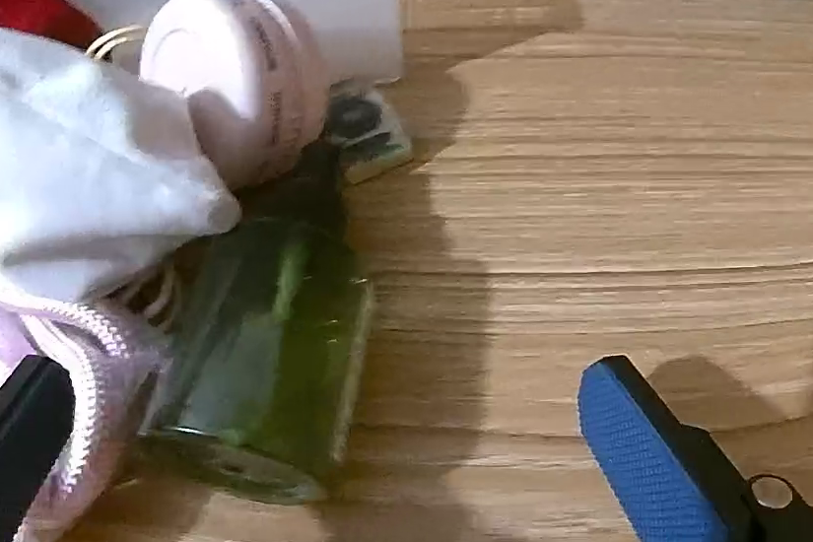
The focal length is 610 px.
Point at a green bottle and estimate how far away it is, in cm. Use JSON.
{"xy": [255, 394], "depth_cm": 11.0}
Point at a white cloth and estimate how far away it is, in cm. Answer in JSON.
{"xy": [52, 172], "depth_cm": 12.2}
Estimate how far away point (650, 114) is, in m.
0.191
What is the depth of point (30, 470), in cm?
8.4
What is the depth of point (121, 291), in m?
0.154
